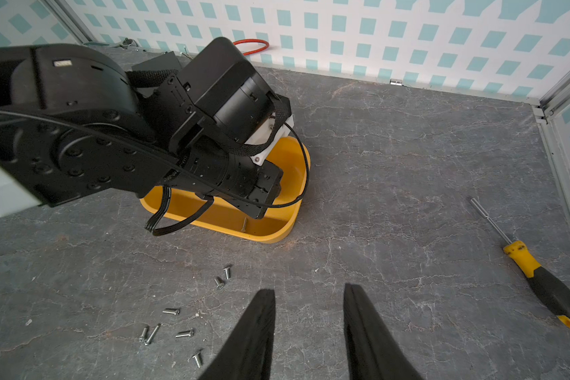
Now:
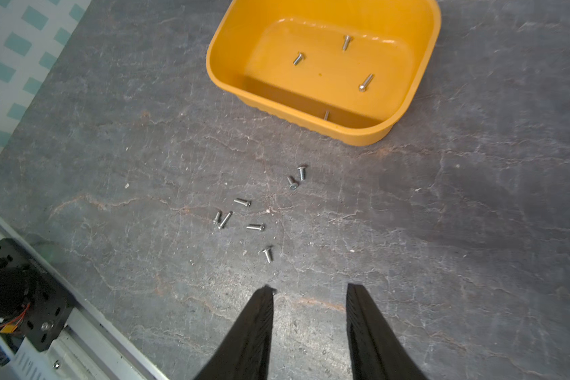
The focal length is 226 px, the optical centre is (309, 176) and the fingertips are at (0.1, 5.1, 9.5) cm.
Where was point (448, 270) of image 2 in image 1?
[343, 330]
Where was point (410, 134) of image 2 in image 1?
[307, 228]
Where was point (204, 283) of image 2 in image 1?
out of view
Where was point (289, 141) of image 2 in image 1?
[215, 246]
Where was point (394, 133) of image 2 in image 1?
[296, 229]
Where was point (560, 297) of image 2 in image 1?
[411, 330]
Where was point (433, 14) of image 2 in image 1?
[304, 152]
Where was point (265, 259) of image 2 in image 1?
[195, 365]
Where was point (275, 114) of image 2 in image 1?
[201, 226]
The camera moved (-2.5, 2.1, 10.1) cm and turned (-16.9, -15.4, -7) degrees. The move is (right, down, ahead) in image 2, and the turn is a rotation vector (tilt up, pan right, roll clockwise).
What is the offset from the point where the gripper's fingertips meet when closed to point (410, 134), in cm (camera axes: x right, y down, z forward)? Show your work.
Match in image 1: (307, 228)
Lens distortion: small
With the camera's turn undone = (307, 228) rotated by (16.9, 15.4, 7) degrees = (366, 164)
Disparity in x = 366 - 410 = -44 px
Pixels from centre = 366 - 309 = 57 px
Depth = (focal length × move right - pixels from centre × move ahead) / disparity = (226 × (-2.5) - 57 × 10.1) / (-44) = (-565 - 575.7) / (-44) = -1140.7 / (-44) = 25.9 cm
Right of the camera ≈ 11.6 cm
Down from the camera ≈ -4.5 cm
From the fingertips = (right, down, depth) - fingertips = (11.6, -4.5, 25.9) - (0.1, 5.1, 9.5) = (11.5, -9.6, 16.4) cm
Would the fingertips close on that exact spot? no
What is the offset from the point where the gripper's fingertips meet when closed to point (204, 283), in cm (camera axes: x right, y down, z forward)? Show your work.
Match in image 1: out of view, so can't triangulate
Depth by eye ≈ 28.2 cm
Right of the camera ≈ -13.1 cm
Down from the camera ≈ 12.4 cm
From the fingertips = (right, down, depth) - fingertips = (-13.1, 12.4, 28.2) - (0.1, 5.1, 9.5) = (-13.2, 7.3, 18.7) cm
Would the fingertips close on that exact spot? no
